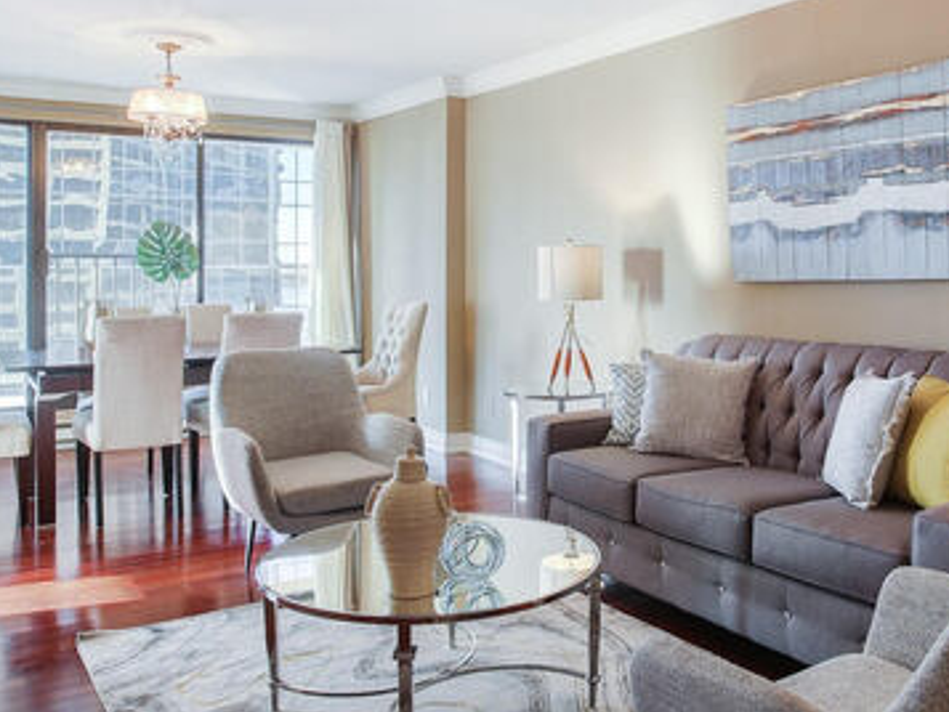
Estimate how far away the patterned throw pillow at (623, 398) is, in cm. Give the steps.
Opposite edges: (628, 360), (623, 446)
Actual size ≈ 33.7 cm
Size in the image = √((628 − 623)² + (446 − 360)²) = 86 px
Focal length ≈ 1100 px
Distance from the camera = focal length × actual size / size in the image = 1100 × 33.7 / 86 = 431.0 cm
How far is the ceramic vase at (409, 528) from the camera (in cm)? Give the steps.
Opposite edges: (420, 456), (392, 600)
Actual size ≈ 33.8 cm
Size in the image = √((420 − 392)² + (600 − 456)²) = 147 px
Distance from the camera = focal length × actual size / size in the image = 1100 × 33.8 / 147 = 252.9 cm
